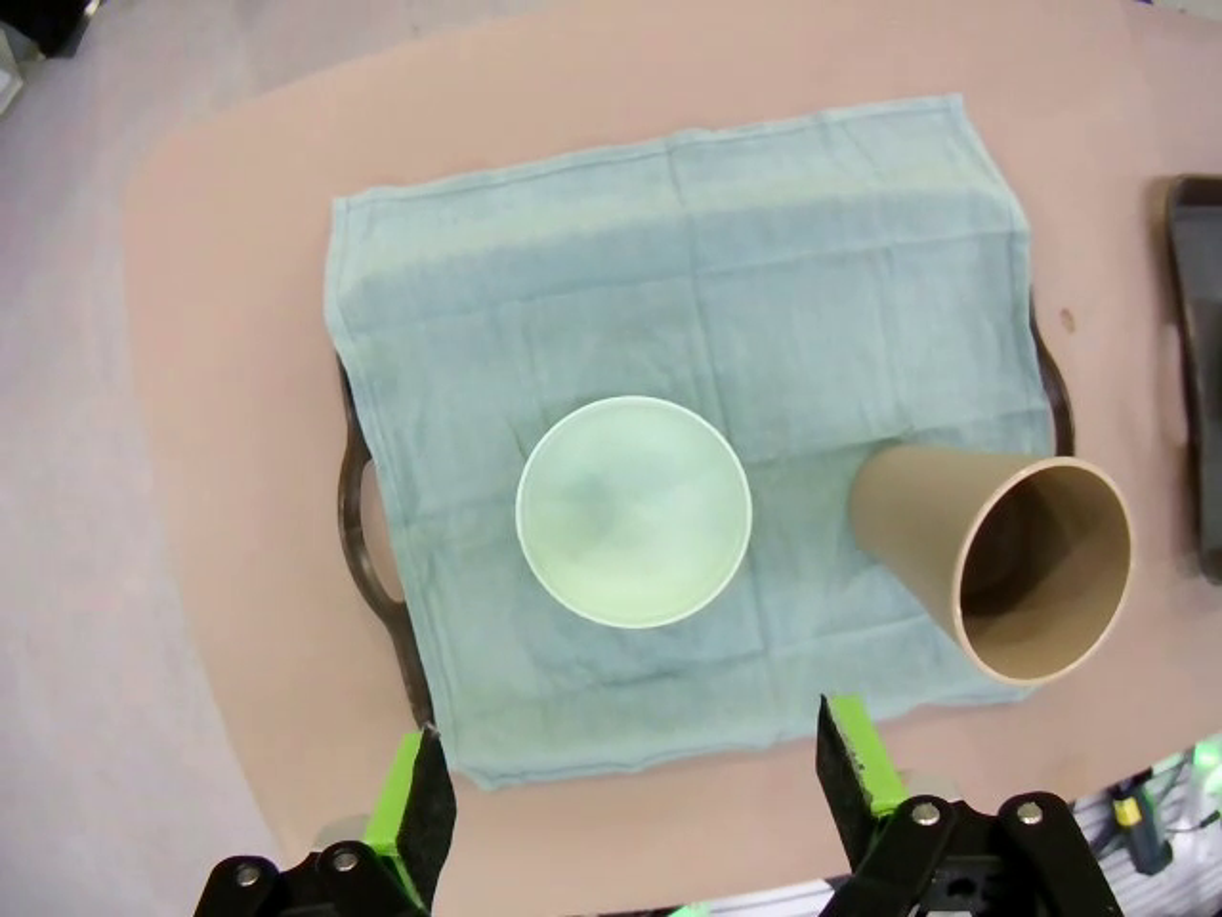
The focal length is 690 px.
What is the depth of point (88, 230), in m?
1.024
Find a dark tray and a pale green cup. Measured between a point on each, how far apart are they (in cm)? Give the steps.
Dark tray: pixel (392, 612), depth: about 38.5 cm
Pale green cup: pixel (634, 497), depth: about 35.5 cm
Offset in the image plane: about 15.4 cm
Depth offset = 38.5 - 35.5 = 3.0 cm
Distance = sqrt(offset in the image plane^2 + depth offset^2) = sqrt(15.4^2 + 3.0^2) = 15.7 cm
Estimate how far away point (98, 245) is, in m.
1.026
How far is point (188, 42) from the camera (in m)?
1.016
